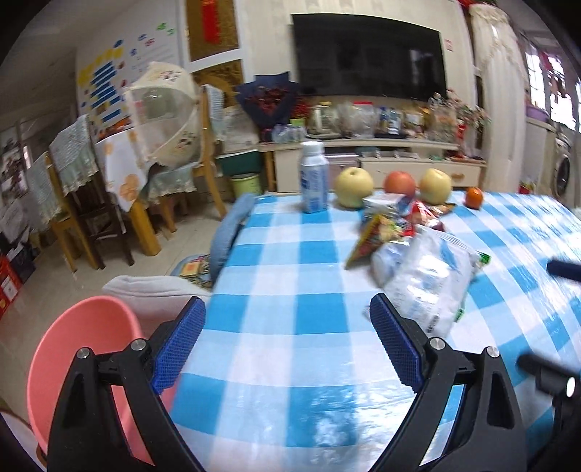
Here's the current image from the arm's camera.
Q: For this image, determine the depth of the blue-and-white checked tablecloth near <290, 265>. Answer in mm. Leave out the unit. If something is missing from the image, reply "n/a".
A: 304
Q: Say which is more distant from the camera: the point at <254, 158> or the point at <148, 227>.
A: point at <254, 158>
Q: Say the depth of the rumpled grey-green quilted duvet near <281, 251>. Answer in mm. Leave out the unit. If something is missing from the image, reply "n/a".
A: n/a
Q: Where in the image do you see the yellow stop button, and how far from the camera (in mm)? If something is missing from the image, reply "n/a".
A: n/a
